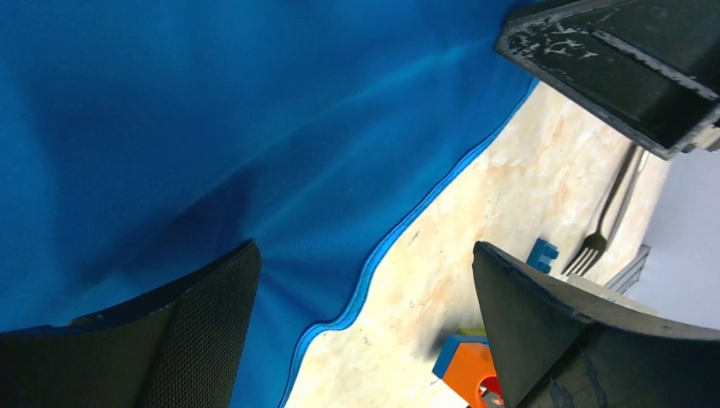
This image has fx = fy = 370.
> How far ahead of the fingertips, along the gripper's axis, is the dark fork?
6.0 inches along the approach axis.
> The dark fork, left of the hand or right of it?
Confirmed: right.
